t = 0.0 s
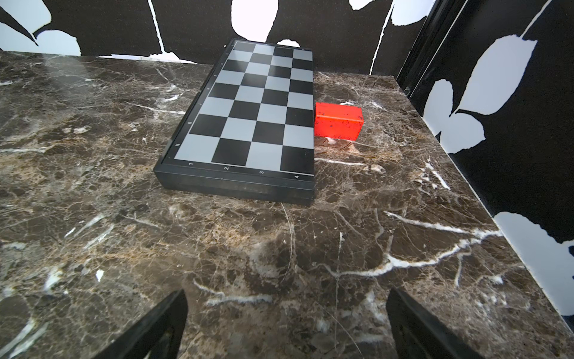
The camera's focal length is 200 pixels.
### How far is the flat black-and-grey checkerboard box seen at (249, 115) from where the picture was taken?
about 0.228 meters

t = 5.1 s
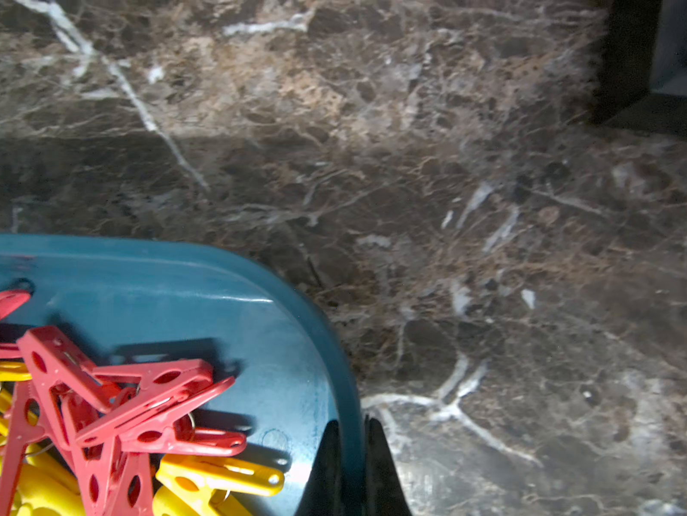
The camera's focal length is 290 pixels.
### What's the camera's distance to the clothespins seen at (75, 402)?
about 0.129 meters

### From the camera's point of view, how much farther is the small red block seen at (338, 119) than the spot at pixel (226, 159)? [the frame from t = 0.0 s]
about 0.052 meters

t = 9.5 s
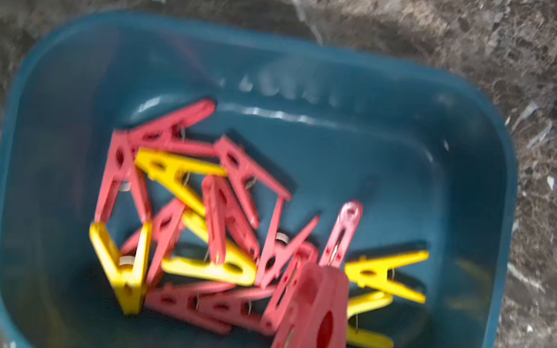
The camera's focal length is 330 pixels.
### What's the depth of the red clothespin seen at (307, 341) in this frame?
about 0.078 meters

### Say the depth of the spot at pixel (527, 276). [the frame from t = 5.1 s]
about 0.131 meters

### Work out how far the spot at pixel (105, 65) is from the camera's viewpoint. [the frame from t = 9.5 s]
about 0.193 meters

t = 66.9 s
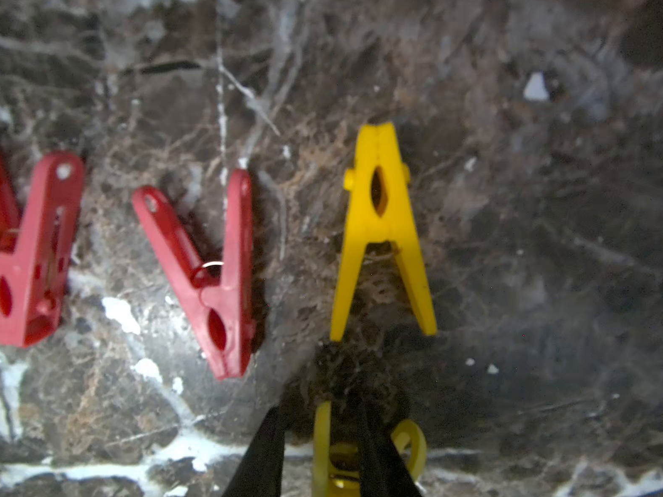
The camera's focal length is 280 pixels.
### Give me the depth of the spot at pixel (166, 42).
about 0.076 meters

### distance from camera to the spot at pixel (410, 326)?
about 0.092 meters

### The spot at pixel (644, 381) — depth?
about 0.098 meters

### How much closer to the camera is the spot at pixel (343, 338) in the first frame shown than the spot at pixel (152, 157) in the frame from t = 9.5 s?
0.082 meters

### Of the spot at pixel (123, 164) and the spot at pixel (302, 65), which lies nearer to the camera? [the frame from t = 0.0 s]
the spot at pixel (123, 164)

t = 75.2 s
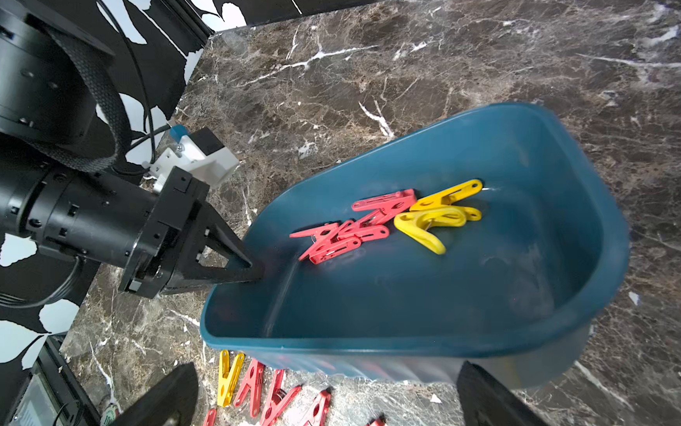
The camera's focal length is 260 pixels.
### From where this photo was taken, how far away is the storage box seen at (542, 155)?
about 0.159 meters

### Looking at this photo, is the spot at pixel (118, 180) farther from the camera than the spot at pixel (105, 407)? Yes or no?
no

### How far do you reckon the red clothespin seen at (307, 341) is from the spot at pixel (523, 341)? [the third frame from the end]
about 0.210 meters

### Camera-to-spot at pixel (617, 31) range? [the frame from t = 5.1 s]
about 0.128 meters

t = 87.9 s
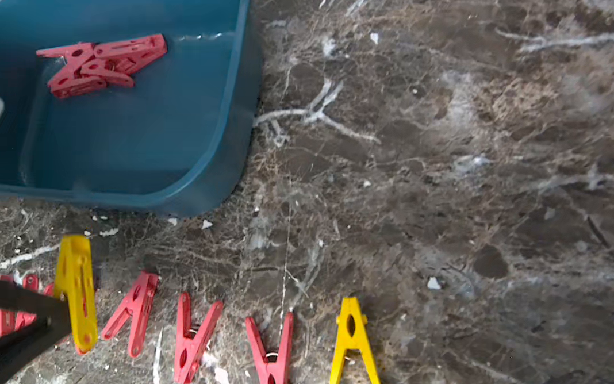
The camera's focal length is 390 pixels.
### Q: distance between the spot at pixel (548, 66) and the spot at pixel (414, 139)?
about 0.078 meters

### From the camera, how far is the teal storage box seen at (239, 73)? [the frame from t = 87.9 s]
about 0.232 meters

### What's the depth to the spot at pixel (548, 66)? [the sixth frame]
about 0.262 meters

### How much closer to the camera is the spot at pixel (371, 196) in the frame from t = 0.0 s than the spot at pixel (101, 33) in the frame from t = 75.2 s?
0.290 meters

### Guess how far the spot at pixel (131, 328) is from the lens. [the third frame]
about 0.204 meters

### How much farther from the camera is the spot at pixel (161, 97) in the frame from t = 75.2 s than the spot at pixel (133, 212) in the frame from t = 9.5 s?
0.382 meters

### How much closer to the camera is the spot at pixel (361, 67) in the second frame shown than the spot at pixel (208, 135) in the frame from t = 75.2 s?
0.113 meters

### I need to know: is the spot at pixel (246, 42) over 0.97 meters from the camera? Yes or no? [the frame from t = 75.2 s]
no

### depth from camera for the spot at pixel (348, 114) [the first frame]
about 0.246 meters

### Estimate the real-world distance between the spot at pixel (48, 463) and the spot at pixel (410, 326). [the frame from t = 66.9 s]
about 0.142 meters

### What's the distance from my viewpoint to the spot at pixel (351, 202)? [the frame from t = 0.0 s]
about 0.208 meters

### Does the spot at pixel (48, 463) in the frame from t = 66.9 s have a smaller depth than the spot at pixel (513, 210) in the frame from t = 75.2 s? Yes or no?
yes

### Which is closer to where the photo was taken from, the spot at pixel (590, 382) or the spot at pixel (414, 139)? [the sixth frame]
the spot at pixel (590, 382)

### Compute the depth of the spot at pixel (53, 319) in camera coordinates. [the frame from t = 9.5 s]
about 0.183 meters

